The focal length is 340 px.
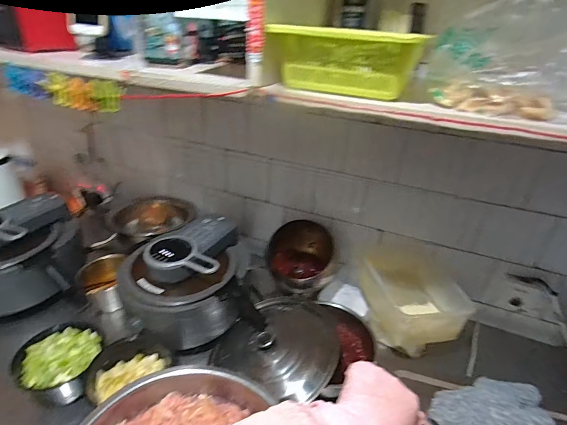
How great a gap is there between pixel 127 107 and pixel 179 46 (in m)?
0.62

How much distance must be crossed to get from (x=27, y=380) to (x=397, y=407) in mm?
722

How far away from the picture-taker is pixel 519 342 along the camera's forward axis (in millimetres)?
1034

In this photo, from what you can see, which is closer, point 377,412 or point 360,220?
point 377,412

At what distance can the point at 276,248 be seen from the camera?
1.08 metres

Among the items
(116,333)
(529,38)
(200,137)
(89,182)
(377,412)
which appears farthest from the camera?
(89,182)

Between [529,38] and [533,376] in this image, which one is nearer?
[529,38]

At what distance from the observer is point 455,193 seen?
904 millimetres

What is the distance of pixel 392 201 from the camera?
985 mm

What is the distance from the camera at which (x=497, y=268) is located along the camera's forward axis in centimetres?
96.8

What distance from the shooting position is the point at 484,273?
989mm

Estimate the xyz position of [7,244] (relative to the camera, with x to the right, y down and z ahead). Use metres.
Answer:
(-0.709, 0.082, 0.884)

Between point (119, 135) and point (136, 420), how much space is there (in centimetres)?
99.2

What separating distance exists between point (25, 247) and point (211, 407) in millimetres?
664

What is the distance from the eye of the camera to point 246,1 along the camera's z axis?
0.50 meters

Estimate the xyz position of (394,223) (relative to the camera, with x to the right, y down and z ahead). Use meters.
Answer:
(0.328, 0.033, 1.011)

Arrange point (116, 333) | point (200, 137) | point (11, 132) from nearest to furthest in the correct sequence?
1. point (116, 333)
2. point (200, 137)
3. point (11, 132)

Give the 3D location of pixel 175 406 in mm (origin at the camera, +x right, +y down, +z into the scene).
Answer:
(-206, 372, 658)

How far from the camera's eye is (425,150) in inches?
35.46

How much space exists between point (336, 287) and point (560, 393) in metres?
0.70

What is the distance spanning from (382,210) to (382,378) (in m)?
0.68

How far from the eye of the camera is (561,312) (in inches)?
37.32

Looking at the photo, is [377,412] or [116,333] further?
[116,333]
